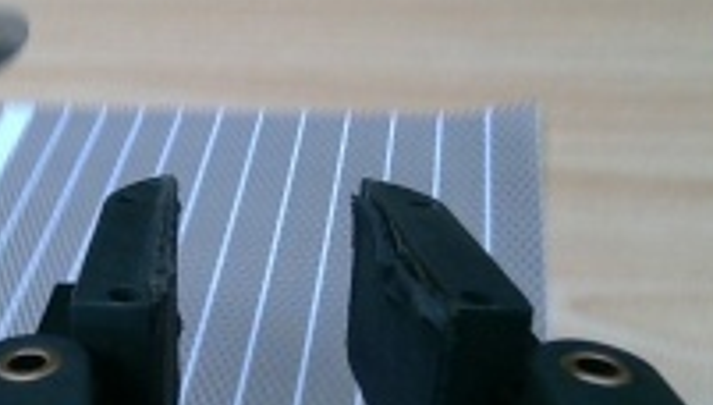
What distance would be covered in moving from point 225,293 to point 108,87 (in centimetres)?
9.7

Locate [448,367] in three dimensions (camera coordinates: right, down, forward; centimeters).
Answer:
(0.8, 1.6, 7.6)

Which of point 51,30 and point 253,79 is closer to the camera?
point 253,79

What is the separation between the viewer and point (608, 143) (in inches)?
8.45

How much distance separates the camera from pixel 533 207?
0.200 meters

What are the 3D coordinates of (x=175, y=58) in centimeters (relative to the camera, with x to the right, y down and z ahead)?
(-6.0, -4.8, 25.1)

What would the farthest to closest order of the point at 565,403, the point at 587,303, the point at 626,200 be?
the point at 626,200
the point at 587,303
the point at 565,403

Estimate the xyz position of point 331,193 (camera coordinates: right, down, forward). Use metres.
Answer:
(-0.007, -0.002, 0.207)

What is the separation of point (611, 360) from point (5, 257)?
0.168m

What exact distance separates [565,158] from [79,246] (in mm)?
129

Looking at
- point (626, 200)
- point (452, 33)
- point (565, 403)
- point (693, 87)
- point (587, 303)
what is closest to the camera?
point (565, 403)

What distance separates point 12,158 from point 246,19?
9.3cm

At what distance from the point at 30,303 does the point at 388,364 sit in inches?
5.10

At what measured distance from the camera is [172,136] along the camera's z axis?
22.5 cm

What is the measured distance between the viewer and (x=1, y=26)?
273 millimetres

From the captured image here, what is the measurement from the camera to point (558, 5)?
0.845 feet

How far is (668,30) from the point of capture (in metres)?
0.245

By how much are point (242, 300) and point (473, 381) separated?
115 mm

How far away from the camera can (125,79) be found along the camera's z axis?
9.65 inches

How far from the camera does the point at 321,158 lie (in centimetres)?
21.6

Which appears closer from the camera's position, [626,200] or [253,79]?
[626,200]

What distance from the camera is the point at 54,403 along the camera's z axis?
0.061 metres

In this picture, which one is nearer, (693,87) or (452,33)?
(693,87)
